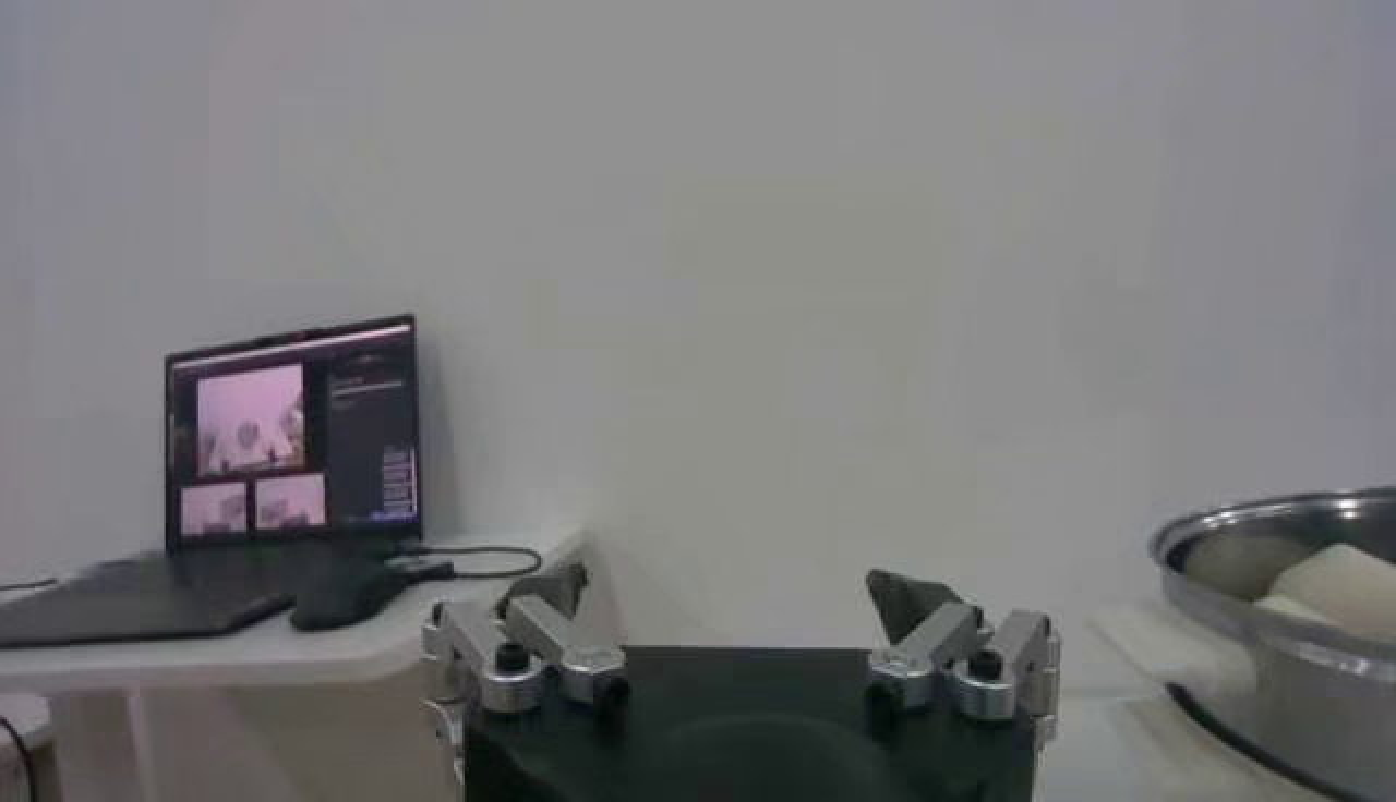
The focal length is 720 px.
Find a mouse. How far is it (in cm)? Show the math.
Location: (356, 585)
Edge pixels: (290, 621), (394, 569)
Span in pixels = √((394 - 290)² + (621 - 569)²) = 116 px
Real span ≈ 8.6 cm
Distance = focal length · real span / span in pixels = 720 · 8.6 / 116 = 53.4 cm
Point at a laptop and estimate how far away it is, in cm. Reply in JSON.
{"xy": [293, 434], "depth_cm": 85.2}
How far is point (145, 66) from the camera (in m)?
0.94
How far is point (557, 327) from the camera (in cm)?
81.0
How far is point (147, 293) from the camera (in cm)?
95.5
